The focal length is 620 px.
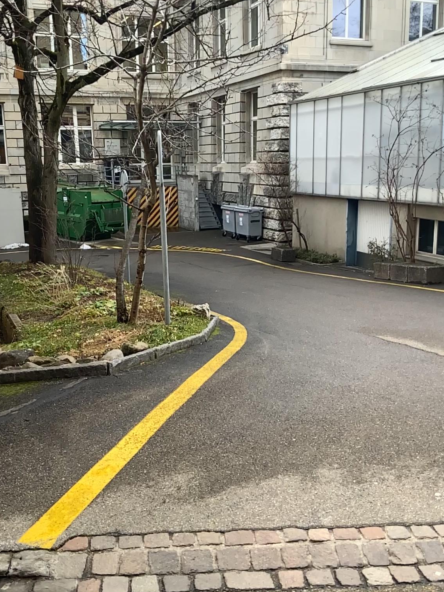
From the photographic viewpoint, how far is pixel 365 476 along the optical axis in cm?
325

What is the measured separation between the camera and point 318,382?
4.94m

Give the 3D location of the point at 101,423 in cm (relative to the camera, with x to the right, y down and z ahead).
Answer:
(-76, 80, 393)

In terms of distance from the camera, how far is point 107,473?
3239 millimetres

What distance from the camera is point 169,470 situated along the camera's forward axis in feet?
10.8

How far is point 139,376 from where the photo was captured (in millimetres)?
4968

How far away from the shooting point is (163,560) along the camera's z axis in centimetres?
255

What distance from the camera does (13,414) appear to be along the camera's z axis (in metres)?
4.06

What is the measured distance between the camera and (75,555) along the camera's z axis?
2570mm

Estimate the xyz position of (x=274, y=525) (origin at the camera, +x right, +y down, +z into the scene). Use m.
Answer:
(0.23, 1.02, 2.80)

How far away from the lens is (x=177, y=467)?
334 centimetres

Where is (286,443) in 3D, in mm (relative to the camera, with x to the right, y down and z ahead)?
(375, 864, 3682)

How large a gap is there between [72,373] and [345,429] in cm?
225
